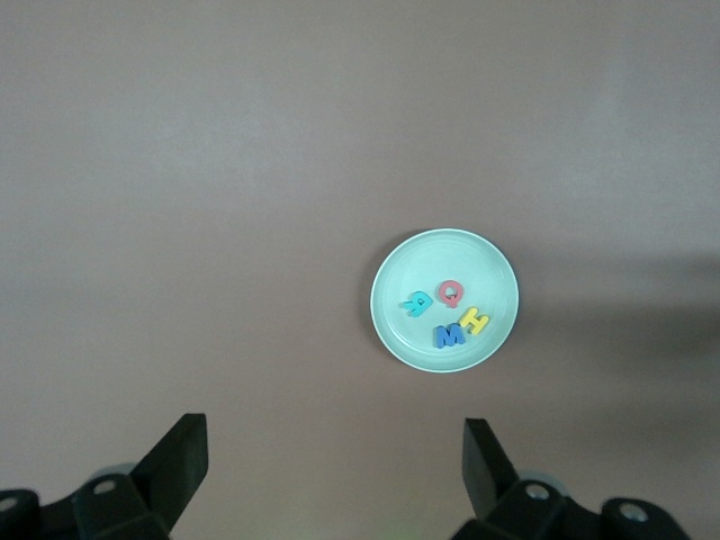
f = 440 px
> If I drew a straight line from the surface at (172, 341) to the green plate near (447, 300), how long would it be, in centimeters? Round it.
39cm.
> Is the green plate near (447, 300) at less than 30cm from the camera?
Nope.
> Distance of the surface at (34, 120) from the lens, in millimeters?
568mm.
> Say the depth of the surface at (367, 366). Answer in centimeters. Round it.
63cm.
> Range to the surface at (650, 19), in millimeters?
546mm.
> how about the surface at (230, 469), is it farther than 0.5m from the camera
Yep.
